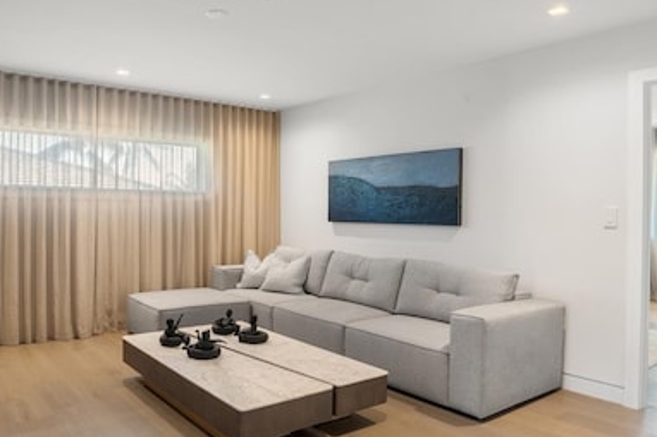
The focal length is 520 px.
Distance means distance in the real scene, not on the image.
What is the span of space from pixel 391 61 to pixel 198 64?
1562 millimetres

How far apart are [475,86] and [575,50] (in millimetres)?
758

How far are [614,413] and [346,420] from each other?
1.67 m

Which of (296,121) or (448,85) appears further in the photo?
(296,121)

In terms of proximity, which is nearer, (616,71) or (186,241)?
(616,71)

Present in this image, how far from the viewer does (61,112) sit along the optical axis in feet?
14.7

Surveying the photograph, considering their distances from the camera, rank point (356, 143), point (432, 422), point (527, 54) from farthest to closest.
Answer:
point (356, 143) > point (527, 54) > point (432, 422)

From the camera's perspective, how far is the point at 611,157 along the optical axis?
3.65 meters

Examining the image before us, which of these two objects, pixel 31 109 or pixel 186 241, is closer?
pixel 31 109

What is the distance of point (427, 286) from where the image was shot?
4231mm

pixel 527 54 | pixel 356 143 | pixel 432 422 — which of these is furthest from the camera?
pixel 356 143

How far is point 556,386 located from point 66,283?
4.06 m

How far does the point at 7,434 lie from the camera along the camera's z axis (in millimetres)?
2592

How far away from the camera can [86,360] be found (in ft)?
12.8

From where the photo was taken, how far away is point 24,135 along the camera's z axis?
168 inches

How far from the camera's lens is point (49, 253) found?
442 centimetres

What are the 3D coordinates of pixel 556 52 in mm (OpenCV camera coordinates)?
(1575, -1171, 3874)

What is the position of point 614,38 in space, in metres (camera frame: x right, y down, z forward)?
(1.82, -1.16, 3.60)

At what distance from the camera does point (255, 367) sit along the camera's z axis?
2.90 m

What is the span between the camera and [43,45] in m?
3.52

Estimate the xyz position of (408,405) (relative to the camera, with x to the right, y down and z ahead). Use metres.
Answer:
(0.49, 1.19, 3.38)

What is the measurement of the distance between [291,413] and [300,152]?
12.7 ft

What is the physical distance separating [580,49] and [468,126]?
95 centimetres
